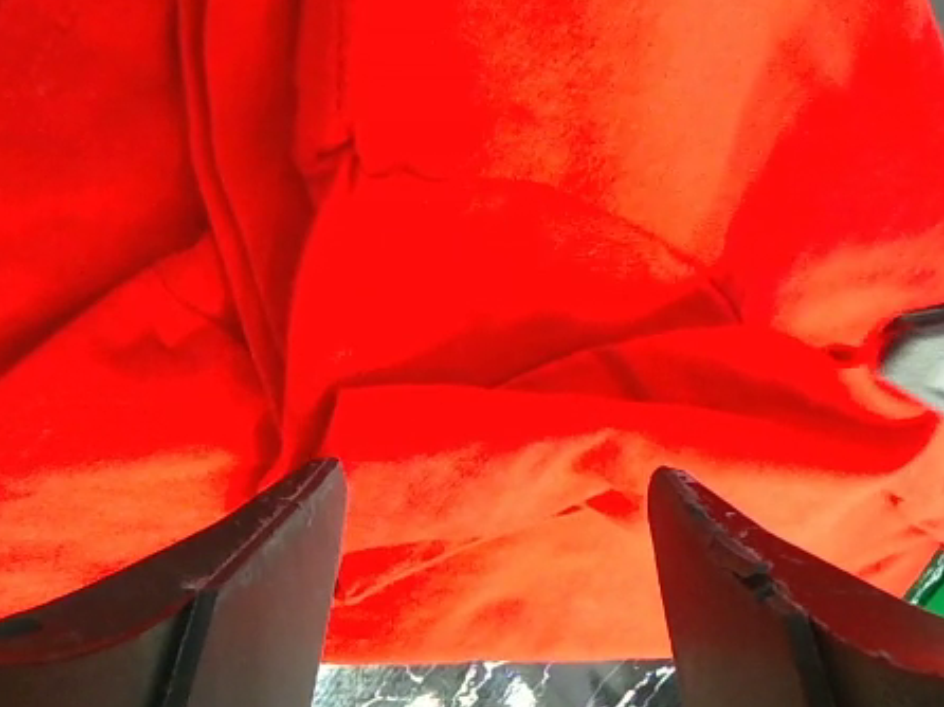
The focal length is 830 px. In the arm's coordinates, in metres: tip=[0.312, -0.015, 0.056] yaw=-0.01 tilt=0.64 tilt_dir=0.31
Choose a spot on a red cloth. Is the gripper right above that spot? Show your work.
Red cloth: at (511, 187)
Spot straight below the gripper: (425, 406)
Gap right in the picture ≈ 0.024 m
Gap up in the picture ≈ 0.039 m
Picture right, in the arm's axes = (cos(yaw), sin(yaw)) = (cos(-0.01), sin(-0.01)) = (1.000, -0.010)
Picture up, in the arm's axes = (-sin(yaw), cos(yaw)) = (0.010, 1.000)
Move = gap right · picture right + gap up · picture up = 0.024 · (1.000, -0.010) + 0.039 · (0.010, 1.000) = (0.024, 0.039) m
Goal = tip + move = (0.312, -0.015) + (0.024, 0.039) = (0.336, 0.024) m
Length of the move = √(0.024² + 0.039²) = 0.046 m
Lined up (within 0.02 m)? 0.046 ≥ 0.02, so no
